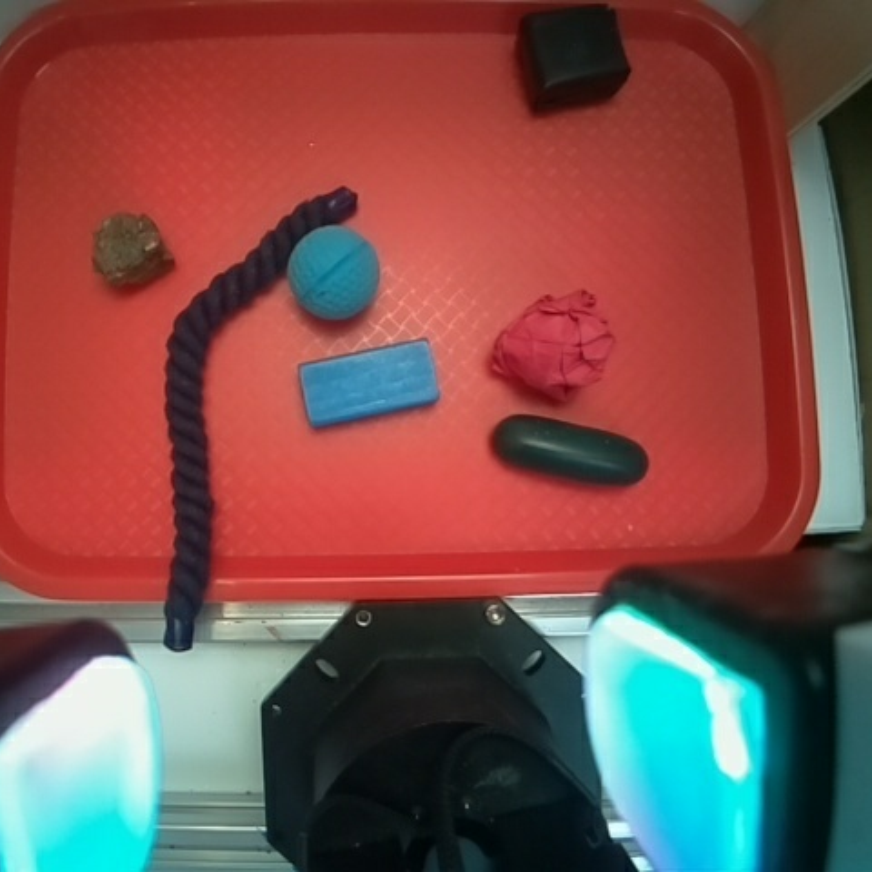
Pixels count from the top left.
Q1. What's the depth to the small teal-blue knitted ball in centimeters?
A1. 25.4 centimeters

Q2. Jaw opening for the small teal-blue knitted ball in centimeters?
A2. 3.9 centimeters

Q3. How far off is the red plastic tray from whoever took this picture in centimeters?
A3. 29.3 centimeters

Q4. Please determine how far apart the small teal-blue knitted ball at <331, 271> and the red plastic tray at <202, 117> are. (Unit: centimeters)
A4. 12.0 centimeters

